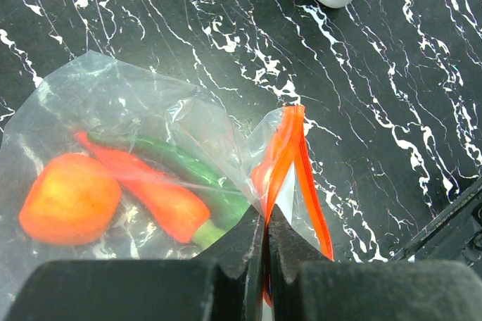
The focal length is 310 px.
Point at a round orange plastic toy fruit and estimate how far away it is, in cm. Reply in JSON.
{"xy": [73, 197], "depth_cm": 26.7}
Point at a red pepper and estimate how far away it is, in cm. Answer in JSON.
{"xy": [179, 210], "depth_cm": 28.2}
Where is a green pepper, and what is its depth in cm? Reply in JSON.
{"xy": [222, 197], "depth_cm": 28.8}
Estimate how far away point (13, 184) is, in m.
0.26
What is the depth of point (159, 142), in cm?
30.1
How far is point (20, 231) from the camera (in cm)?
25.7
